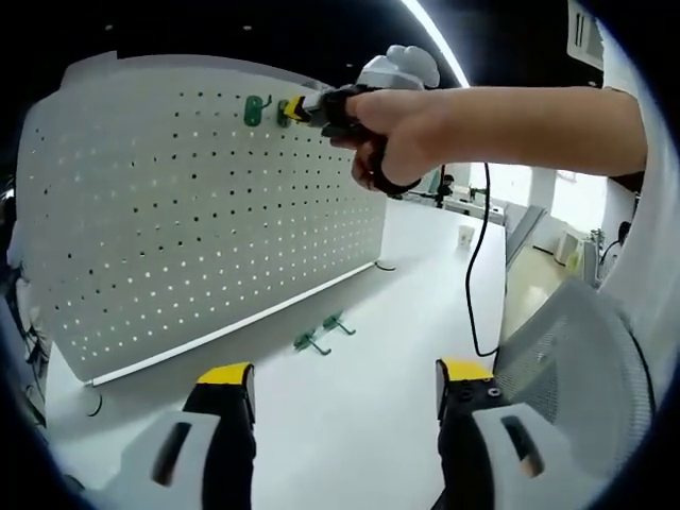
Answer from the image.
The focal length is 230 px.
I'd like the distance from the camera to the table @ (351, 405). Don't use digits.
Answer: two hundred nineteen millimetres
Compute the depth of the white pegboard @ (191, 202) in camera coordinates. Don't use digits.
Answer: two hundred fifteen millimetres
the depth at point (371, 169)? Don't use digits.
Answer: two hundred thirteen millimetres
